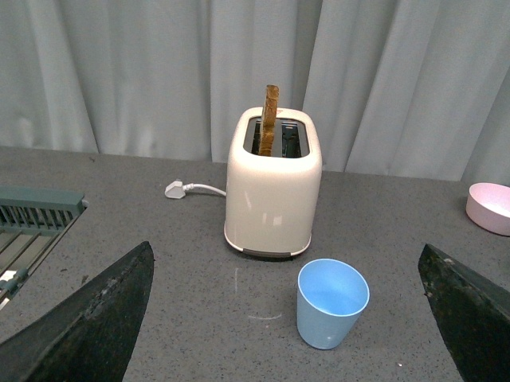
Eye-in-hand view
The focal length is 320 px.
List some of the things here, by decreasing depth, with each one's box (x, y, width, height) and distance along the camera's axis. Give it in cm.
- green dish rack: [0, 186, 85, 124], 58.6 cm
- cream toaster: [224, 107, 98, 150], 41.8 cm
- light blue cup: [297, 259, 73, 90], 39.7 cm
- bread slice: [258, 84, 21, 73], 38.0 cm

